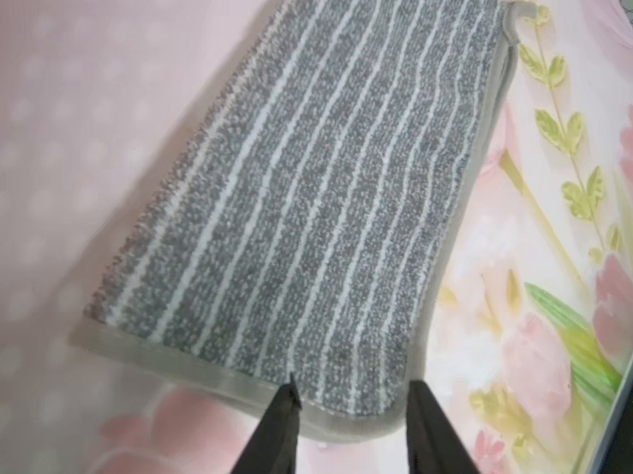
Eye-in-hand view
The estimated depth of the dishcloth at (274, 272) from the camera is 14.1 centimetres.
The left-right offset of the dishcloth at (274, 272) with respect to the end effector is 3.1 centimetres to the left.
